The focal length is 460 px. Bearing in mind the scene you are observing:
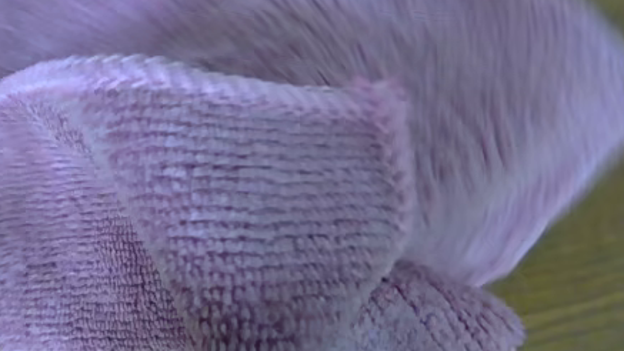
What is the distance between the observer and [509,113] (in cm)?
21.4

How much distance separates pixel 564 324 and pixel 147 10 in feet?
0.771

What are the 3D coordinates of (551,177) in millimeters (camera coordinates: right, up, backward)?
(101, -1, -212)

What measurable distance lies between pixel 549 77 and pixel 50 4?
24.7 cm

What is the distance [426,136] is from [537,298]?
8.0cm

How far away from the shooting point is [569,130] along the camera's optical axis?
0.217 meters

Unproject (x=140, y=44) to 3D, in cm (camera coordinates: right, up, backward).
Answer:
(-8.6, 6.6, -22.3)

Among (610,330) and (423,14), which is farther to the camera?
(423,14)

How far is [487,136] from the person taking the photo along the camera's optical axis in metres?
0.209

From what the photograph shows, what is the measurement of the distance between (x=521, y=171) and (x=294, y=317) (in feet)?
0.523

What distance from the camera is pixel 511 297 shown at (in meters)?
0.201

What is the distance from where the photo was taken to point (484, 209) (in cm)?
20.2

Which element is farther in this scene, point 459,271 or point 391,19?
point 391,19

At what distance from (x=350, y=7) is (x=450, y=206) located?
0.104 metres

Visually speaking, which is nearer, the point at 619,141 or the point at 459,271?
the point at 459,271

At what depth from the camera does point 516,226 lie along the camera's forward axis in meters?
0.206

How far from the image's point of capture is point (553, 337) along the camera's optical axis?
0.197 m

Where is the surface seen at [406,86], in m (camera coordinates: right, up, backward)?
(0.041, 0.040, -0.213)

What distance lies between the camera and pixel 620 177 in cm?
21.5

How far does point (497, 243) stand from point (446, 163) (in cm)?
3.9

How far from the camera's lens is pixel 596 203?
212 mm
